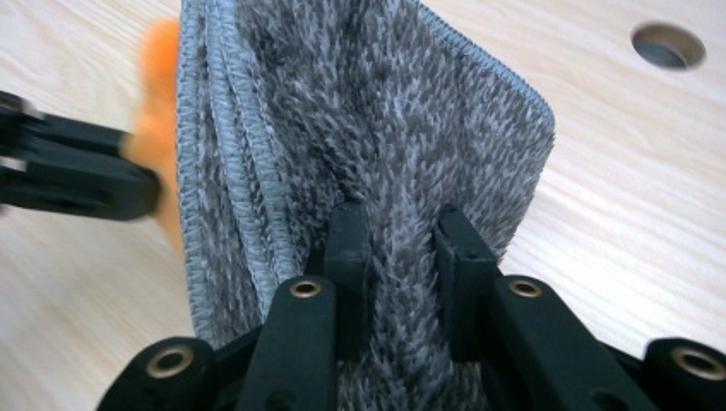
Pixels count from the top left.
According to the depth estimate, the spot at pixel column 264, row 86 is 0.09 meters from the camera.
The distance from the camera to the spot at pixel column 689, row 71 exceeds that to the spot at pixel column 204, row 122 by 0.17 meters.
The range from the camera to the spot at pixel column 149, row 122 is 0.10 meters.
